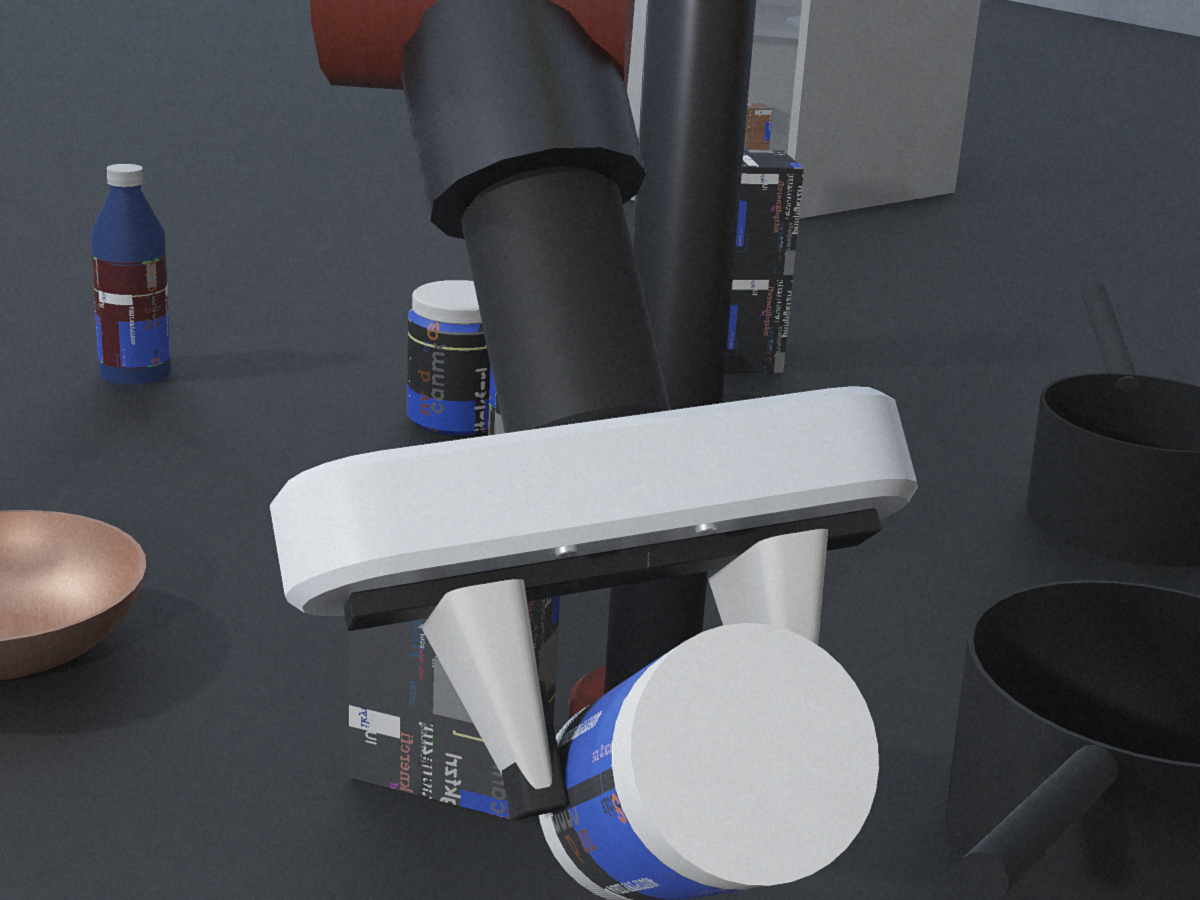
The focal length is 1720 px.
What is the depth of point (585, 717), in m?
0.389
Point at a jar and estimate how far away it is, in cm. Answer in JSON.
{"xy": [447, 360], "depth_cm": 143.5}
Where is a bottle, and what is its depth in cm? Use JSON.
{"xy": [715, 770], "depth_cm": 33.4}
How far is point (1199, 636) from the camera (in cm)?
100.0
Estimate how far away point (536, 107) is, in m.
0.409
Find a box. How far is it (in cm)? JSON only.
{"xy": [764, 262], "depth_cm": 161.2}
